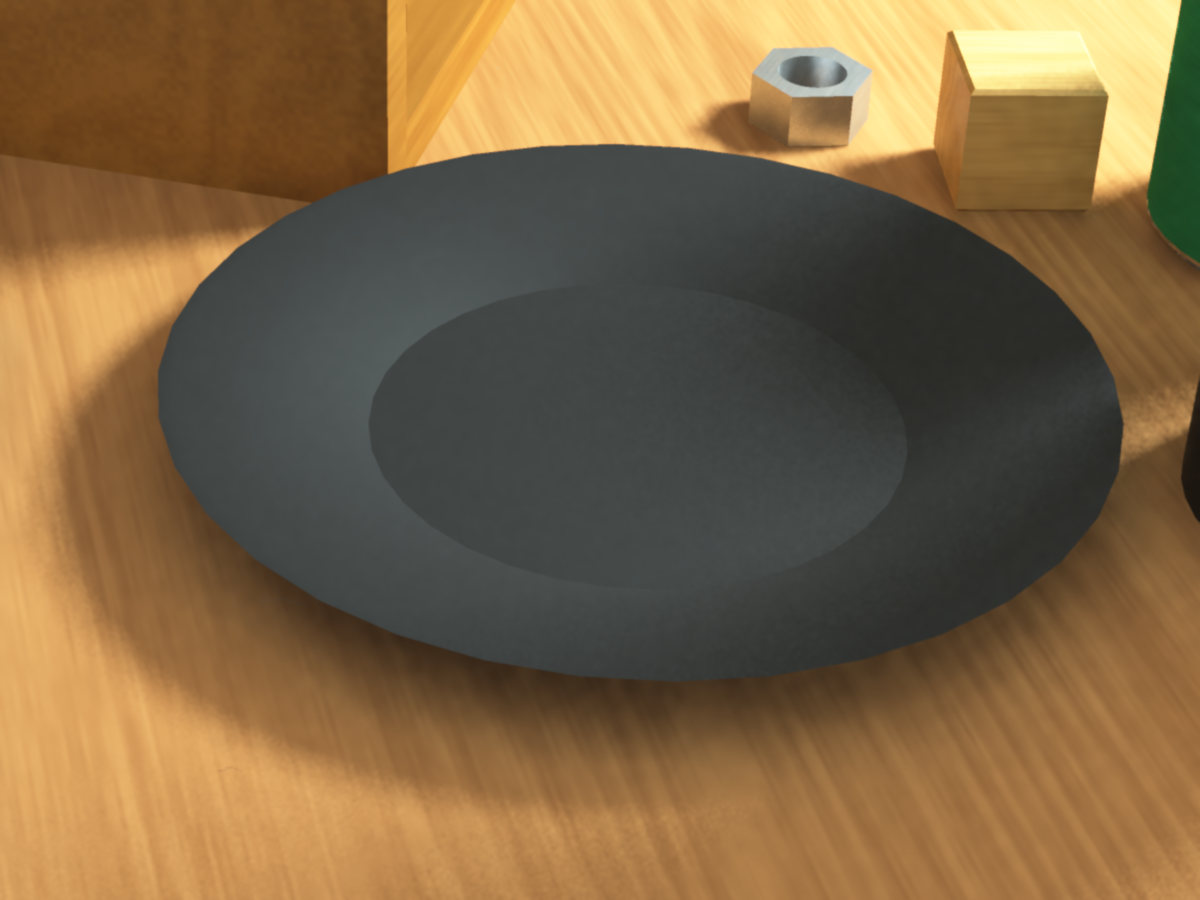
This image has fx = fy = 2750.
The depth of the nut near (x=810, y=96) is 65.1 centimeters.
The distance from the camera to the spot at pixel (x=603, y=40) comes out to 70.1 centimeters.
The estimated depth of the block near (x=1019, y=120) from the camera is 62.3 centimeters.
